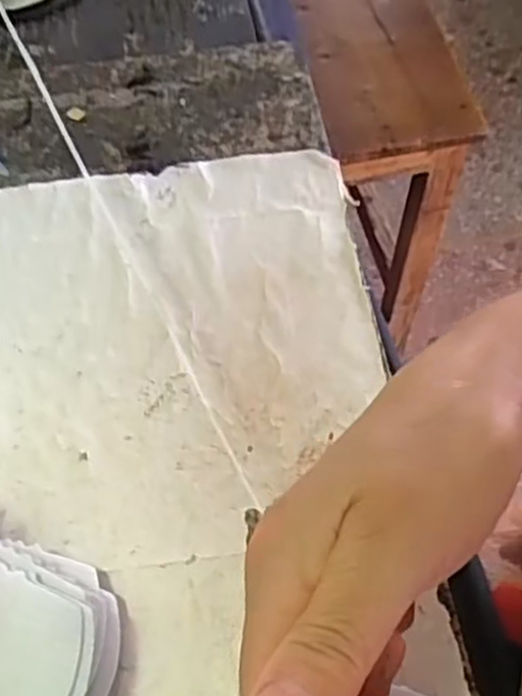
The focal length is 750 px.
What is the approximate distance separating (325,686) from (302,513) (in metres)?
0.04

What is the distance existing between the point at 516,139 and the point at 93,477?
1.44 metres

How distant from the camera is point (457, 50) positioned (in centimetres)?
171.5

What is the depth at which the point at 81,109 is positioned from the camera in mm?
467

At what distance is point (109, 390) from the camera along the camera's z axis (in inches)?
14.23

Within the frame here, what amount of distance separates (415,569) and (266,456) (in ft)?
0.56

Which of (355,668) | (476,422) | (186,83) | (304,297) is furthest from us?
(186,83)

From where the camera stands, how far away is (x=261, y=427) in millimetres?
351

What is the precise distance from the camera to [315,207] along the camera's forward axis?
43.1 centimetres

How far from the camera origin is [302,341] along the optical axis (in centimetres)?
37.9

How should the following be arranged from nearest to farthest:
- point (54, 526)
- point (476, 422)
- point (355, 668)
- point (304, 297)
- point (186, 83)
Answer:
point (355, 668) → point (476, 422) → point (54, 526) → point (304, 297) → point (186, 83)

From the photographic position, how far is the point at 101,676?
26.8 cm

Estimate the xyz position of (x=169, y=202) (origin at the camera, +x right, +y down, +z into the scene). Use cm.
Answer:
(-5.0, -7.4, 42.9)

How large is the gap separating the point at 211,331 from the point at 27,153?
159mm

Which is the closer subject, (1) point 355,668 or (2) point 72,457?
(1) point 355,668

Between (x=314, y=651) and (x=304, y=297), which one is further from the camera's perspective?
(x=304, y=297)

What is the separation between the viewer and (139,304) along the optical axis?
390 millimetres

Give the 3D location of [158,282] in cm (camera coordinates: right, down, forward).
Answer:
(-5.3, -3.0, 39.7)

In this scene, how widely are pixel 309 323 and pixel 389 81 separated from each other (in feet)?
1.84

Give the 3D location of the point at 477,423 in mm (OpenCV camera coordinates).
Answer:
(56, 21, 195)

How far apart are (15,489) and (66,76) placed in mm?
265

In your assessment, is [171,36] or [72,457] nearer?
[72,457]

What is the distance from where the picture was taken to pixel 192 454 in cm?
34.2
